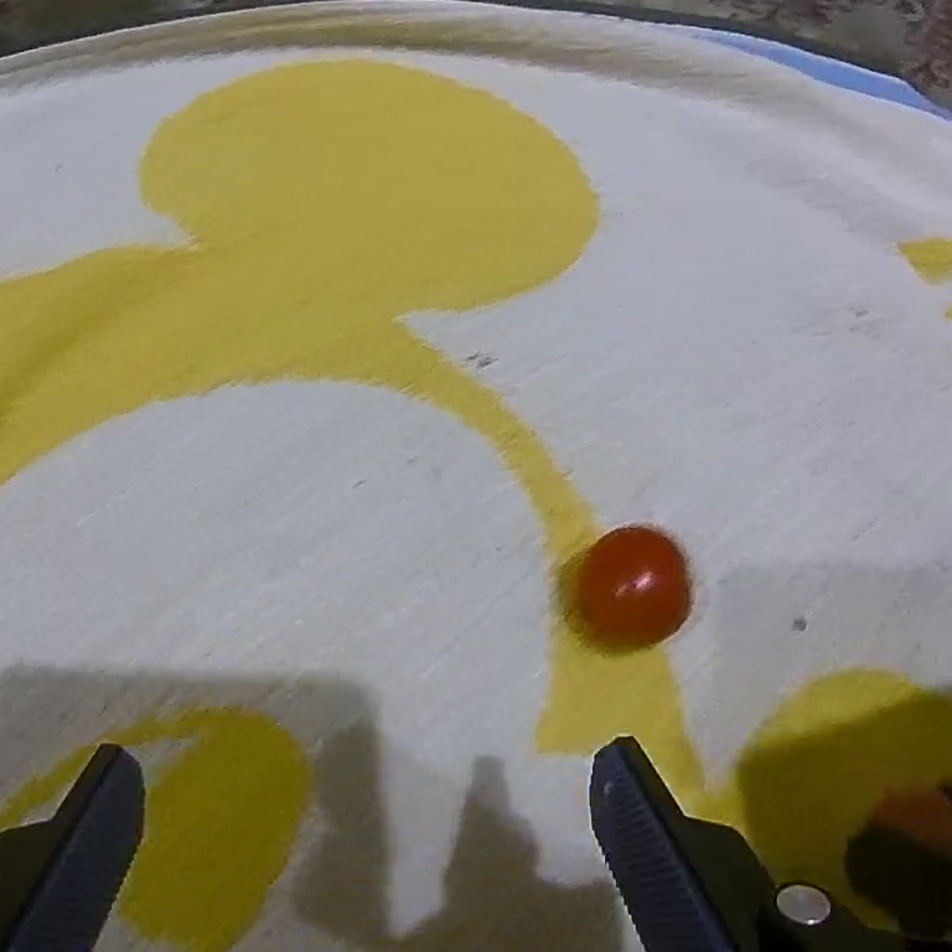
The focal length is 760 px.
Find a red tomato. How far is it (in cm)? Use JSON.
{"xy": [632, 585], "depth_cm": 16.1}
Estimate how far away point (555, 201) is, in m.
0.230
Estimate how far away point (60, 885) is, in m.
0.084
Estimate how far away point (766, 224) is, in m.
0.231
